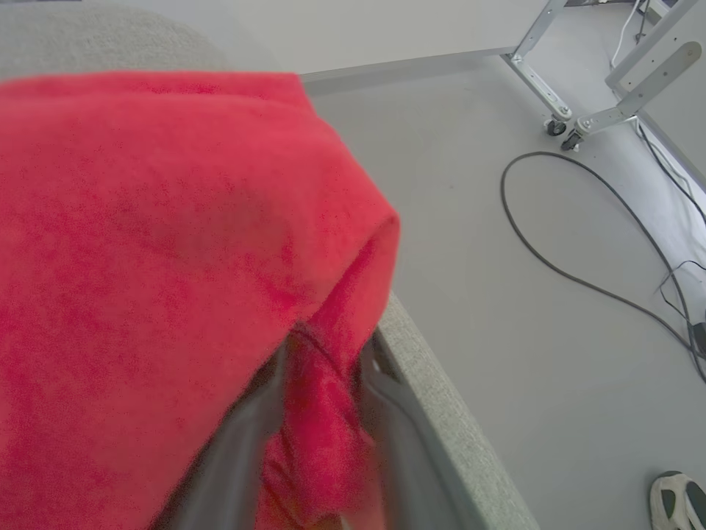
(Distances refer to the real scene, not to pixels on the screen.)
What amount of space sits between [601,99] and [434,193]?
690 mm

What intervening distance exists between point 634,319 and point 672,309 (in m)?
0.113

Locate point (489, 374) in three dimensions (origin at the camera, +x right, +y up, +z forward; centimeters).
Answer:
(20.5, -16.6, 57.0)

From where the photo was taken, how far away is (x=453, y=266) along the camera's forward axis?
0.637 meters

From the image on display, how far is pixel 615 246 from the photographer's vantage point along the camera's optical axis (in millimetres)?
773

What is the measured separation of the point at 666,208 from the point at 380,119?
709 millimetres

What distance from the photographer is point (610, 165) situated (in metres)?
0.902

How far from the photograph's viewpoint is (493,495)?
0.163m

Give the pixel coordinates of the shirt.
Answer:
(88,244)

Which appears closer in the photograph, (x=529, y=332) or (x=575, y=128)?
(x=529, y=332)

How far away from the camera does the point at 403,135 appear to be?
741mm

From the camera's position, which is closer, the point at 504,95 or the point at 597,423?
the point at 597,423

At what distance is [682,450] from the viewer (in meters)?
0.615

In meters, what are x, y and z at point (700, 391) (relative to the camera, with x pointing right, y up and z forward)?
(0.618, -0.226, 0.678)

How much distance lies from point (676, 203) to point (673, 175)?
0.109 meters

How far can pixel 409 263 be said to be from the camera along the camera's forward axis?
2.010 ft

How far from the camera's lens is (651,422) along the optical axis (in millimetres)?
622
